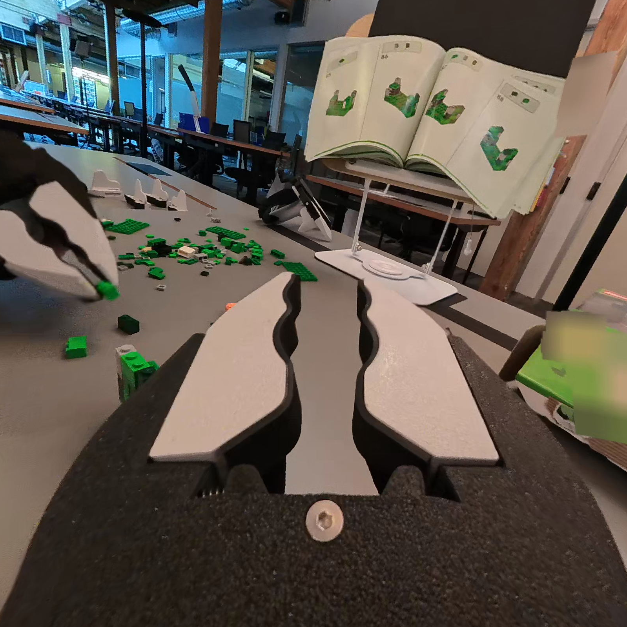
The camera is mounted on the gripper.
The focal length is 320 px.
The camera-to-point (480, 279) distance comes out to 344.4 cm.
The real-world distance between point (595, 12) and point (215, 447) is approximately 420.4 cm.
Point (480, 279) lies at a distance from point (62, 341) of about 382.9 cm.
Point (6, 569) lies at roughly 12.8 cm from the camera.
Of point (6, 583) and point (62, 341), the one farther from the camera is point (62, 341).
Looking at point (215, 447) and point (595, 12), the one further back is point (595, 12).
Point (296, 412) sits 7.9 cm from the camera.
